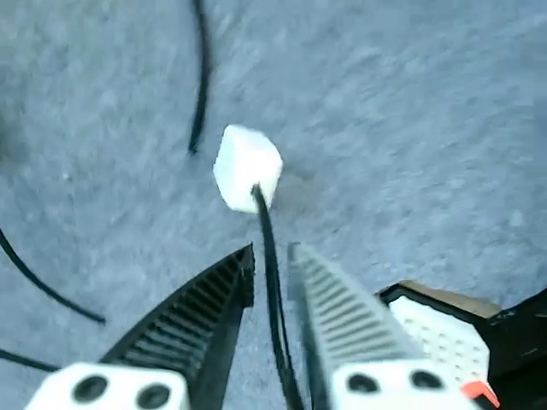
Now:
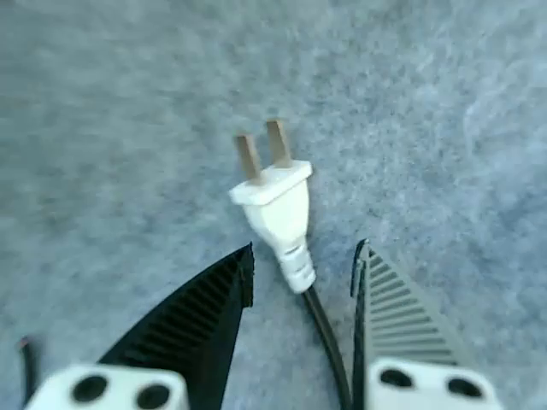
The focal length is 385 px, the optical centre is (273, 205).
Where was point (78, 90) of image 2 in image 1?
out of view
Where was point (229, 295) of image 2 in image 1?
on the gripper
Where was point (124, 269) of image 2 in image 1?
out of view
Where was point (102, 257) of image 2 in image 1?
out of view
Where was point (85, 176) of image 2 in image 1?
out of view
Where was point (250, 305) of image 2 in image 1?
on the gripper
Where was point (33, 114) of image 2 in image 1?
out of view
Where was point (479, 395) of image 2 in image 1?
on the gripper
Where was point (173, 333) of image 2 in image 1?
on the gripper
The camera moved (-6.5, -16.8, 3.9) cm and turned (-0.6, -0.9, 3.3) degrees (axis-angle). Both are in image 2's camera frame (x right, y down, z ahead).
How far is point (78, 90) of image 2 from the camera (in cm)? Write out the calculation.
In image 1: out of view, so can't triangulate
Depth ~ 11.5 cm
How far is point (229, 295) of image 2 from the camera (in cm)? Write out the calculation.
In image 1: it moves with the camera, so can't triangulate
Depth ~ 10.7 cm
